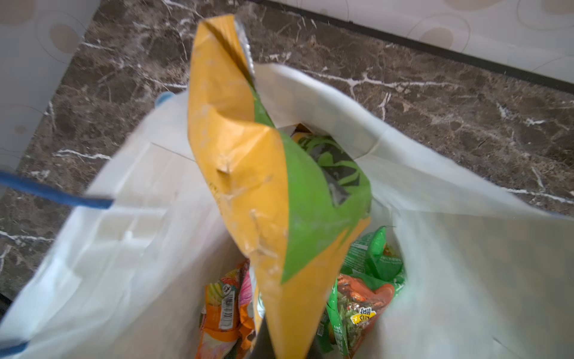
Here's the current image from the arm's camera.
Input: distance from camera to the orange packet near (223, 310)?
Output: 21.0 centimetres.
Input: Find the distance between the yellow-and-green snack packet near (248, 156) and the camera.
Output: 6.2 centimetres.
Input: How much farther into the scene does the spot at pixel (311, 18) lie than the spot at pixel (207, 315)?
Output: 20.4 centimetres.
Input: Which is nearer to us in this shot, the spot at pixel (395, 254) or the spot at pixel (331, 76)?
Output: The spot at pixel (395, 254).
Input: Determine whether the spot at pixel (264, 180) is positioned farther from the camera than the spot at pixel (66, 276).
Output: No.
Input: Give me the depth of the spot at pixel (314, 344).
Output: 6.1 centimetres.
